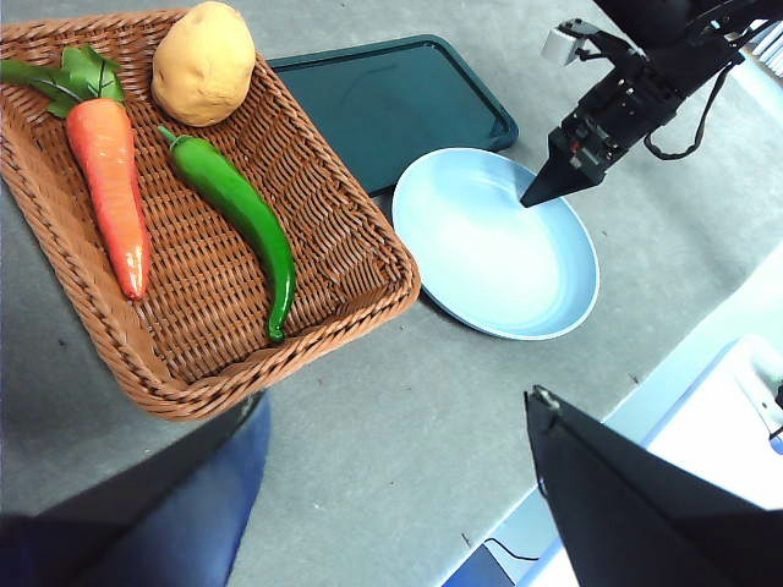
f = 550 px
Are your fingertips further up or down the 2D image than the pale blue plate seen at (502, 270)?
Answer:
down
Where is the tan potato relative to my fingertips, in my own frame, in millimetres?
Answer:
133 mm left / 86 mm up / 295 mm forward
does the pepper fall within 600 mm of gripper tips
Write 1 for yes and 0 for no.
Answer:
1
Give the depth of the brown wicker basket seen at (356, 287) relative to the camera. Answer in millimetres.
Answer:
393 mm
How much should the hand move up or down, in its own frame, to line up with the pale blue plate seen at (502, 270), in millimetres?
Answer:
80 mm down
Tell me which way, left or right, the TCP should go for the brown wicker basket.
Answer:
left
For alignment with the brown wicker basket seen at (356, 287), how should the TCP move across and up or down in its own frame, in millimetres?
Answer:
31 mm left / 62 mm down
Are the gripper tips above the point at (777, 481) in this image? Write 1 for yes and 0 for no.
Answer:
1
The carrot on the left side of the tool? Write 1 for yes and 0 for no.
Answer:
1
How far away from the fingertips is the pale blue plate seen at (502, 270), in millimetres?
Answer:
369 mm
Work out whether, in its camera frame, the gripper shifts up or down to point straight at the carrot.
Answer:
up
